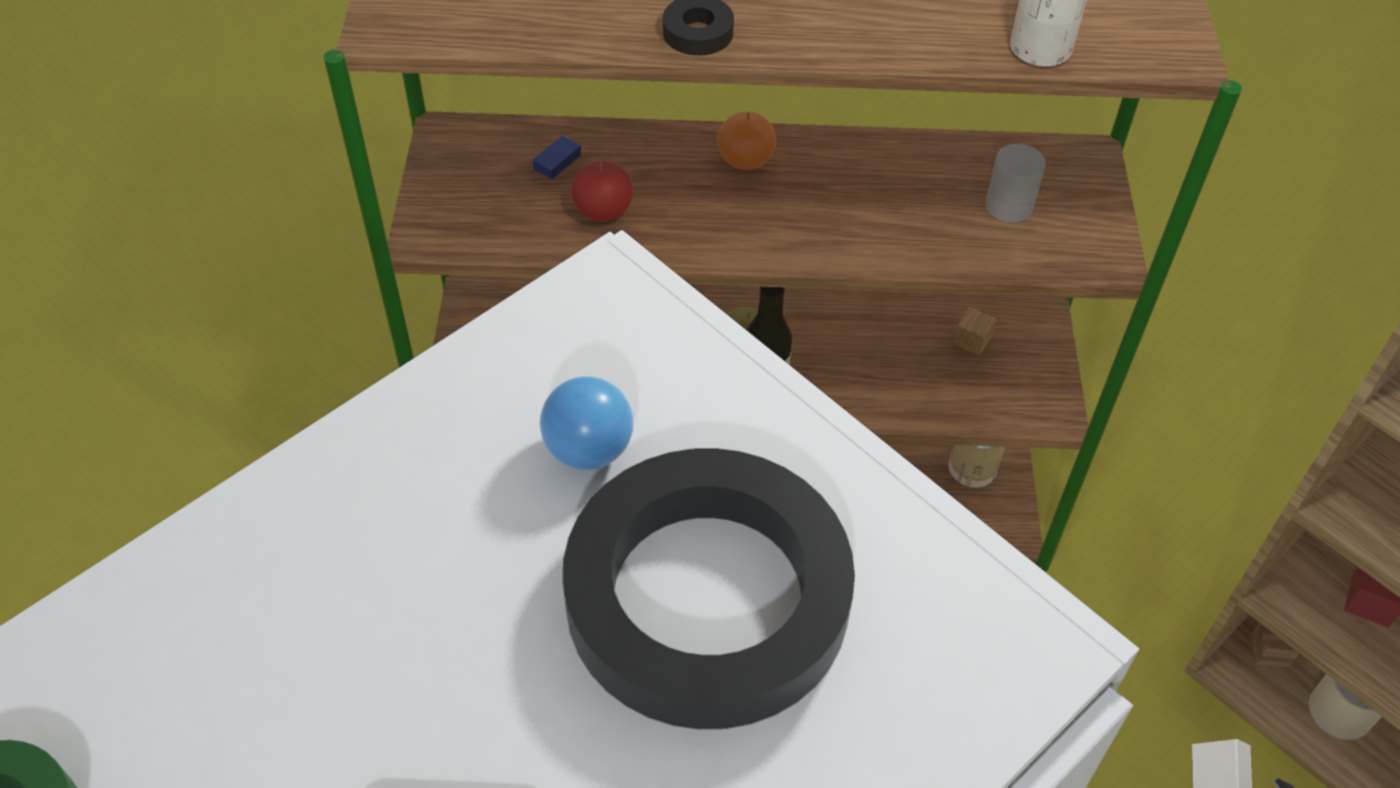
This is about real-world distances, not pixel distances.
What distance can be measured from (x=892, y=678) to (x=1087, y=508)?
1.718m

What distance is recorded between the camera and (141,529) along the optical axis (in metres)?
2.152

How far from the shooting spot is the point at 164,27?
286.2cm

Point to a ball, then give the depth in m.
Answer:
(586, 422), 0.590 m

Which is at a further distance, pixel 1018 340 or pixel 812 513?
pixel 1018 340

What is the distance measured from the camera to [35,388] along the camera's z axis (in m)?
2.310

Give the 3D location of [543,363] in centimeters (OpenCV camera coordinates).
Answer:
(-7.1, -1.4, 65.5)

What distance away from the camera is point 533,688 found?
1.827 ft

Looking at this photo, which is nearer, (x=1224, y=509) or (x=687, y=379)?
(x=687, y=379)

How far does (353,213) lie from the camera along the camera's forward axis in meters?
2.557

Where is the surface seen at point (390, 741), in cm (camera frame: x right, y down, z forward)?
(-11.7, 13.1, 54.3)

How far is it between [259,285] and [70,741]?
2.002 meters

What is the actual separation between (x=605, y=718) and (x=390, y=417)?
17.4cm

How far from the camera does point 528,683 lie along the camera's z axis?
55.8 cm

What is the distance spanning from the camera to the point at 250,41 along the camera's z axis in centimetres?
284.0

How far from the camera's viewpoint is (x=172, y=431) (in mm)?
2262

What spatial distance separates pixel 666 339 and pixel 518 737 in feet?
0.667

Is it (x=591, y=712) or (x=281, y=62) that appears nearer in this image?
(x=591, y=712)
